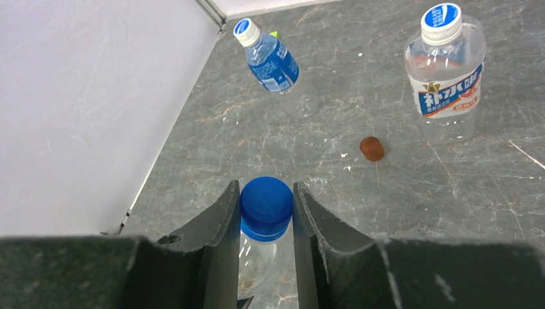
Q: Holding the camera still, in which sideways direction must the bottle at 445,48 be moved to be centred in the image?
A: left
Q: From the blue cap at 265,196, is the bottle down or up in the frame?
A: up
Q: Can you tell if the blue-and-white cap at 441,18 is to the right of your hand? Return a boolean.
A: True
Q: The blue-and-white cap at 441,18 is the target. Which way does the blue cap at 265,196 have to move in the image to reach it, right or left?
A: right
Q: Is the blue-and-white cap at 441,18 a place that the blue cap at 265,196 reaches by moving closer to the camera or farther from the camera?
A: farther
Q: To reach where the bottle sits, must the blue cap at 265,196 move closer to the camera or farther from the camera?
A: farther
